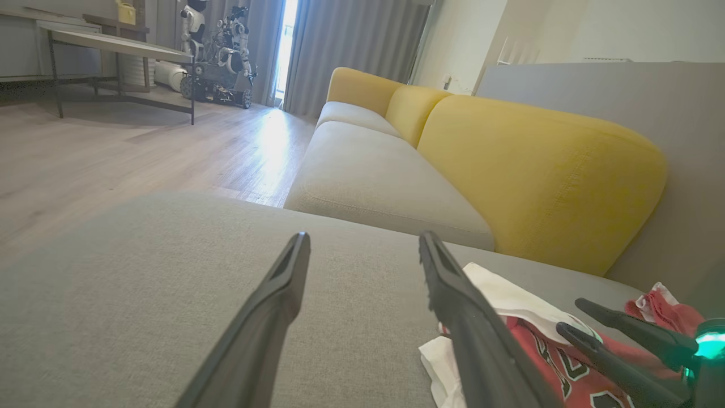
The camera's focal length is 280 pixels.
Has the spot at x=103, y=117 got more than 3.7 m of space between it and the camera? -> nope
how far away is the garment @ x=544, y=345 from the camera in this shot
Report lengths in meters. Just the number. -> 0.25
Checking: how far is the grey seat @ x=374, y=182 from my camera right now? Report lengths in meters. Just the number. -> 0.75
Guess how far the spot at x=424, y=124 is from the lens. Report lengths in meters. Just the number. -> 1.68
